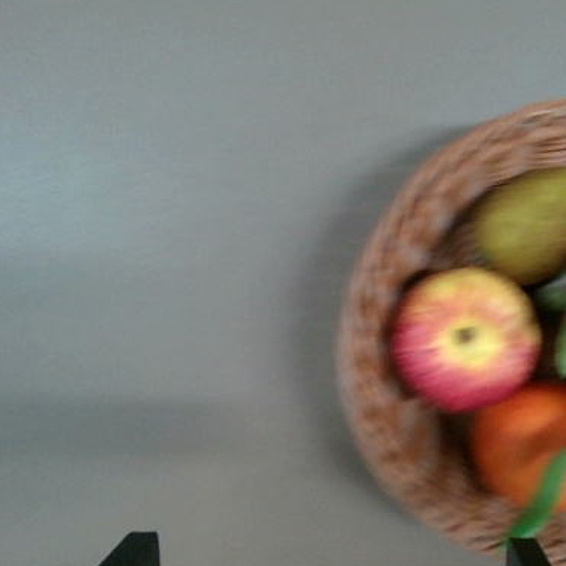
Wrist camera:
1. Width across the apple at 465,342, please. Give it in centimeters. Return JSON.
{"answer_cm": 7.2}
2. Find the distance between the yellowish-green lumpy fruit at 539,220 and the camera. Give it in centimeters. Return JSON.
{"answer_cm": 28.2}
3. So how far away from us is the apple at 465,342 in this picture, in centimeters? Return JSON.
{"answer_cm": 28.0}
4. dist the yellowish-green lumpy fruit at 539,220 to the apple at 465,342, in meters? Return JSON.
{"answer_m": 0.069}
